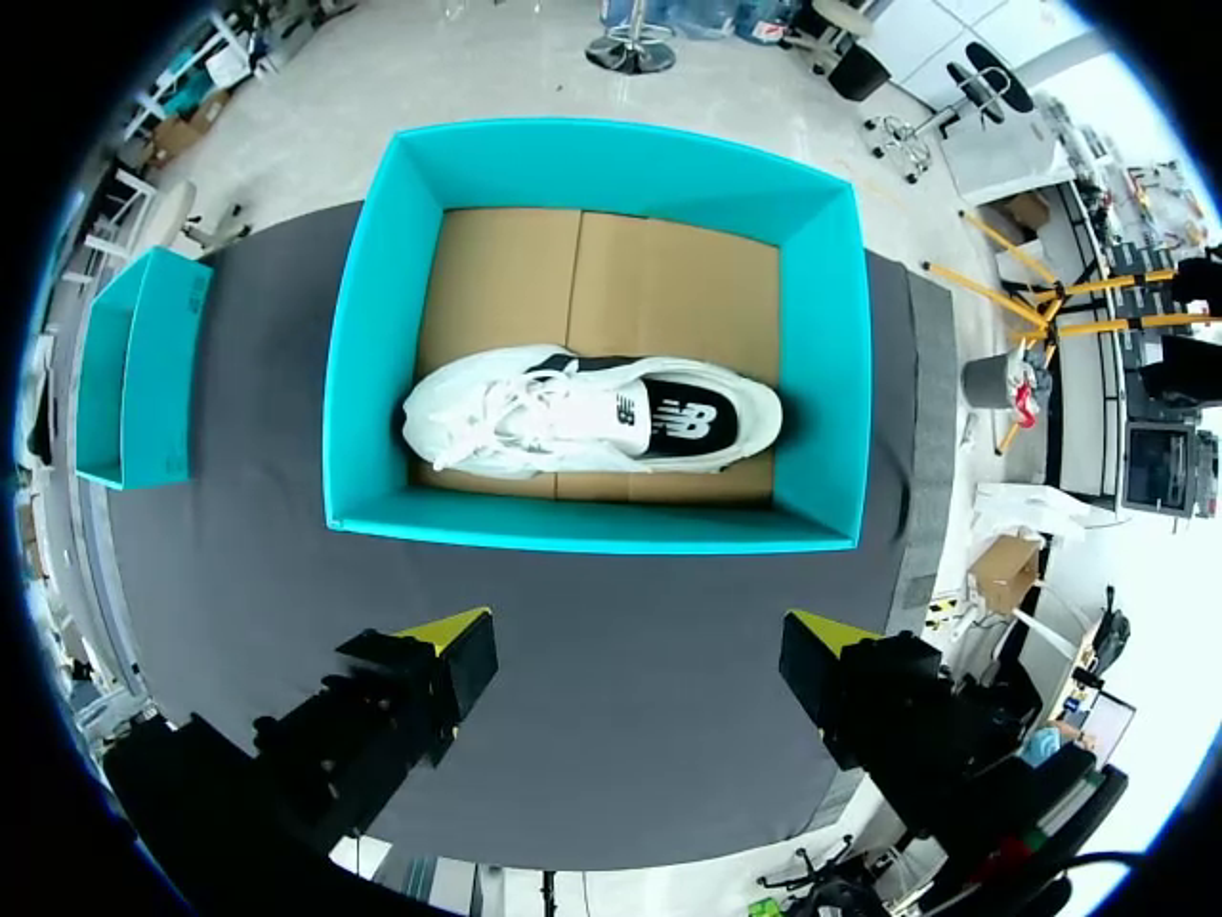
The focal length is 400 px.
Does the white sneaker surpass 20 cm in width? (Y/N)
Answer:
N
What is the distance between the camera and the box at pixel (631, 170)? Use centimeters. Use a full sentence.
Answer:
Seen from the camera, the box at pixel (631, 170) lies at a depth of 26.3 cm.
Can you tell how far the white sneaker is from the camera? Use centimeters. Use a full sentence.
Answer:
The camera sees the white sneaker at a depth of 26.5 cm.
